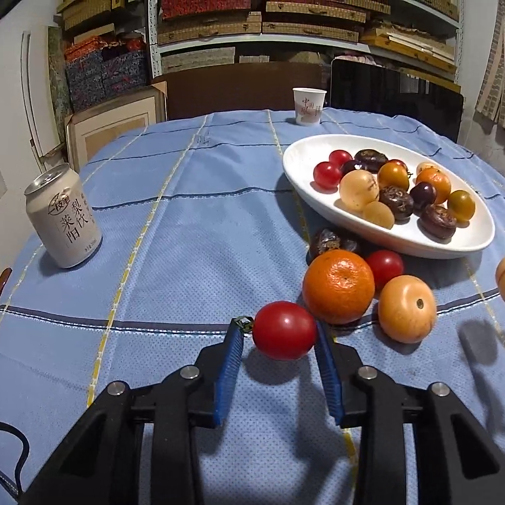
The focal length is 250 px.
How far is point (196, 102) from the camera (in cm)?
102.0
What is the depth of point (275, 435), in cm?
10.7
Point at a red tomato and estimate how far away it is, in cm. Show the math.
Pixel: (284, 330)
Opposite edges: (283, 360), (286, 301)
Apparent span = sqrt((286 - 283)^2 + (360 - 301)^2) = 59 px
Actual span: about 2.8 cm
Distance from the camera = focal length * actual span / apparent span = 250 * 2.8 / 59 = 11.9 cm
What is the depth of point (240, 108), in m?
1.085
